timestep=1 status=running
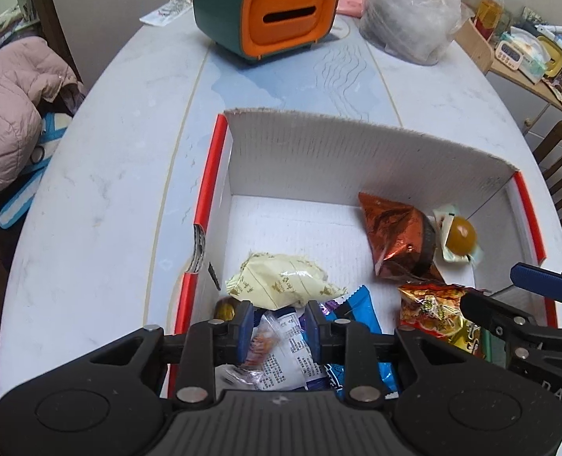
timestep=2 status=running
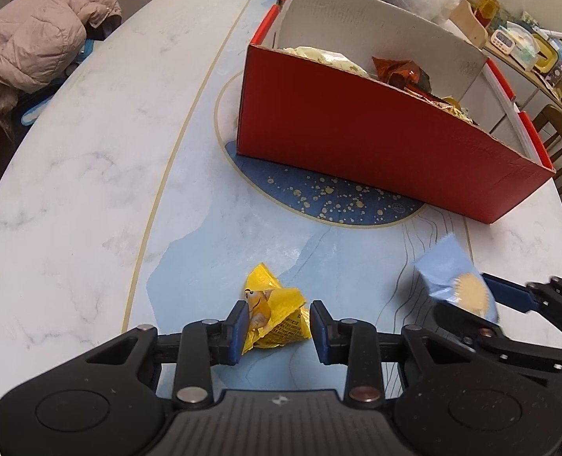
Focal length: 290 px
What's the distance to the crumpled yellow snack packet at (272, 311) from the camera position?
14.5 cm
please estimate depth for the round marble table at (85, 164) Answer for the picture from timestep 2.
21.7 cm
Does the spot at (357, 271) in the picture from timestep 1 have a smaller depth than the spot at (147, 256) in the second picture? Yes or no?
No
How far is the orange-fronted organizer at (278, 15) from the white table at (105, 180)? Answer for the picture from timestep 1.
32.1 cm
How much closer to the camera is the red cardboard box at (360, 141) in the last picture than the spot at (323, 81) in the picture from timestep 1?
19.0 cm
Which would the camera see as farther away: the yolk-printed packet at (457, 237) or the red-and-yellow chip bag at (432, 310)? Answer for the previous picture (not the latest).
The yolk-printed packet
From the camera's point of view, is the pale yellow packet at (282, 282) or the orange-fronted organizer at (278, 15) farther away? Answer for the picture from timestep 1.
The orange-fronted organizer
